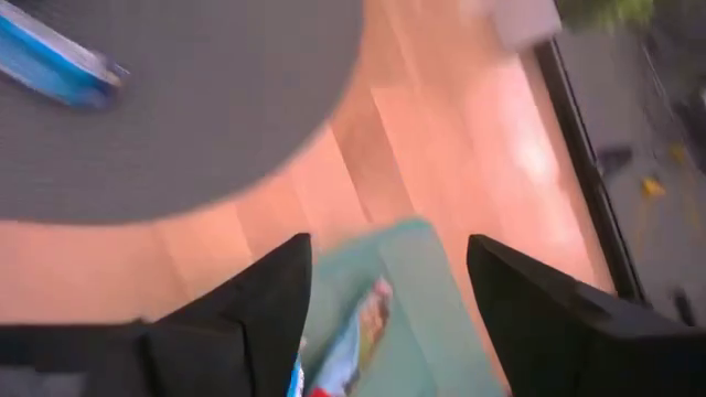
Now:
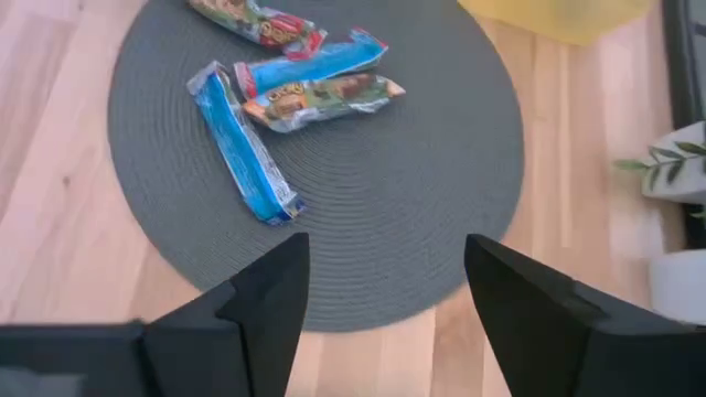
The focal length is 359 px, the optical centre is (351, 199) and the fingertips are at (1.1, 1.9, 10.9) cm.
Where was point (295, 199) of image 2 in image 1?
[102, 59]
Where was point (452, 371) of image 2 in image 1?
[371, 176]
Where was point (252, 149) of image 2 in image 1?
out of view
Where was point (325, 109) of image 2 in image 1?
out of view
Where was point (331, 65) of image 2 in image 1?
out of view
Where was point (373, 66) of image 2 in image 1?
out of view
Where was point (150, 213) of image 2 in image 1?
out of view
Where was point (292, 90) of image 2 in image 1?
out of view
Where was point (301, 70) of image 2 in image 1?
out of view
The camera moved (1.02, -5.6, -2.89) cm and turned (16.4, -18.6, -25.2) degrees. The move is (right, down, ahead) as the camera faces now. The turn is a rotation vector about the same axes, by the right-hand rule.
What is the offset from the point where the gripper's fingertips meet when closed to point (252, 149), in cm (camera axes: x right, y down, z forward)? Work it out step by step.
Match in image 1: out of view, so can't triangulate
Estimated depth ~ 26.8 cm
Right of the camera = (x - centre x) * depth / focal length = (252 - 351) * 26.8 / 359 = -7.4 cm
Down from the camera = (y - centre y) * depth / focal length = (149 - 199) * 26.8 / 359 = -3.7 cm
Offset = (right, down, depth) - fingertips = (-7.4, -3.7, 26.8) - (1.1, 1.9, 10.9) = (-8.5, -5.6, 15.9) cm
Between the fingers? no
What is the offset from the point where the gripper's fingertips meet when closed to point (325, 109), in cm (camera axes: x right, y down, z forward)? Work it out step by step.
Match in image 1: out of view, so can't triangulate
Estimated depth ~ 29.2 cm
Right of the camera = (x - centre x) * depth / focal length = (325 - 351) * 29.2 / 359 = -2.1 cm
Down from the camera = (y - centre y) * depth / focal length = (109 - 199) * 29.2 / 359 = -7.3 cm
Offset = (right, down, depth) - fingertips = (-2.1, -7.3, 29.2) - (1.1, 1.9, 10.9) = (-3.2, -9.2, 18.3) cm
Between the fingers? no
